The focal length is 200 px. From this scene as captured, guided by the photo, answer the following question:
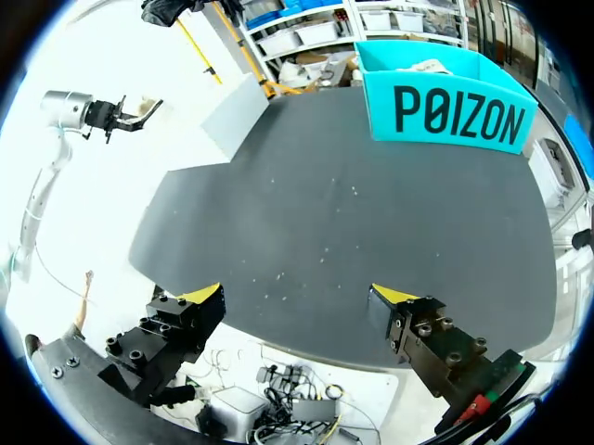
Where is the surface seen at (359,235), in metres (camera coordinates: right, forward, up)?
(0.091, 0.284, -0.022)

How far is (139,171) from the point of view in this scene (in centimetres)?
114.9

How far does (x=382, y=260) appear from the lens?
25.4 centimetres

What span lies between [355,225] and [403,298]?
0.700 feet

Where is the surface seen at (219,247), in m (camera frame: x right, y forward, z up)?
(-0.158, 0.367, -0.055)

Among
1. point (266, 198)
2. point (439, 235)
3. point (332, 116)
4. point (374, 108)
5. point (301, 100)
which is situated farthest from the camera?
point (301, 100)

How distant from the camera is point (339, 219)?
30.8 centimetres

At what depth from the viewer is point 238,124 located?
498 mm

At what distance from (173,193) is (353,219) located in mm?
573

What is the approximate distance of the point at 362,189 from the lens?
0.32 m

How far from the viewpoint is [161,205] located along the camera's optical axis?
1.822 feet

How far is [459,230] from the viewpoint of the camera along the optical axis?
0.23 metres

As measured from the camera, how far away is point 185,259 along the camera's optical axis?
0.39 metres

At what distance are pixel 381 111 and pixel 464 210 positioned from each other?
0.734 feet

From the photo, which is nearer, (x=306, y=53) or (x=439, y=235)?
(x=439, y=235)

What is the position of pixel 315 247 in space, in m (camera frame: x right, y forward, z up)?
(0.025, 0.300, -0.041)

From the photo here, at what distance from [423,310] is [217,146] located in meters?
0.52

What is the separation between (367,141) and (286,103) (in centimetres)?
34.4

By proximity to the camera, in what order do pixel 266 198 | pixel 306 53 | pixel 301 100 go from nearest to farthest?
pixel 266 198 → pixel 301 100 → pixel 306 53

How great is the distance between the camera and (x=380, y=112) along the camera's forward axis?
0.29 m

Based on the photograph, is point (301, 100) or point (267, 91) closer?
point (301, 100)

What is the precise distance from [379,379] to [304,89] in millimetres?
2559

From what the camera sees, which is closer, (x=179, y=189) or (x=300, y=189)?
(x=300, y=189)
